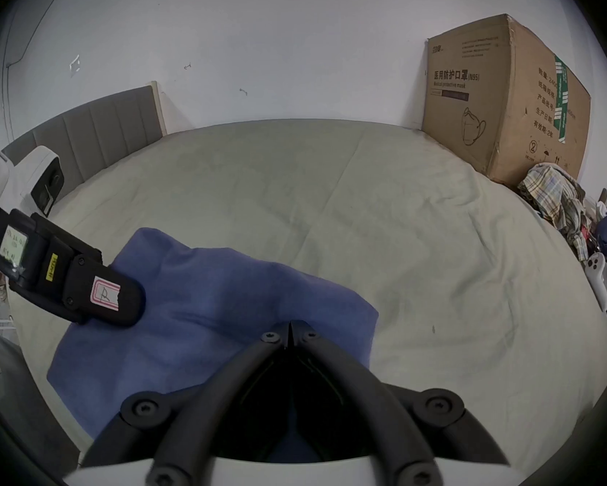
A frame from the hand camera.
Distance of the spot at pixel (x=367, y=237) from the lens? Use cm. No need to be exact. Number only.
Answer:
22
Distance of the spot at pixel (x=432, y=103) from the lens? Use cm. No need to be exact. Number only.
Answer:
67
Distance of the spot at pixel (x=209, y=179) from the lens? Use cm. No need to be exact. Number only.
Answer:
34
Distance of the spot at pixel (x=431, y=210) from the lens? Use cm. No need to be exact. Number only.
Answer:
26
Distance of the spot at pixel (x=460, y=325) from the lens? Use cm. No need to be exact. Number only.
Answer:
13
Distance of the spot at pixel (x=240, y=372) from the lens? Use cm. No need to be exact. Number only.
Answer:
6
